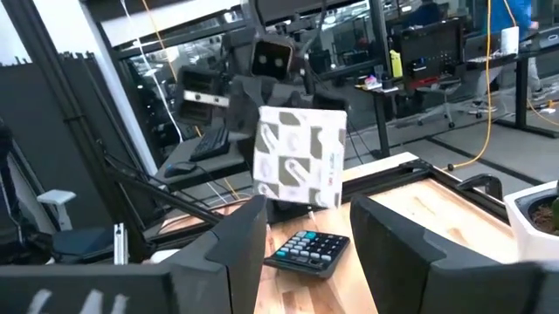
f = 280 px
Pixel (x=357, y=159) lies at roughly 293 cm from the camera.
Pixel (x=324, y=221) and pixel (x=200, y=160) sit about 62 cm from each other.
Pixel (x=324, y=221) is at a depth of 62 cm.
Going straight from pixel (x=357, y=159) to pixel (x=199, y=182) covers 222 cm.
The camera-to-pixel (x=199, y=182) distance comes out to 97 cm.
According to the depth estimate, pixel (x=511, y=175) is 201 cm from the camera.
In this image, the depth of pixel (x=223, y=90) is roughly 29 cm.
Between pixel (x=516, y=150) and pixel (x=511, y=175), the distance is 46 cm.
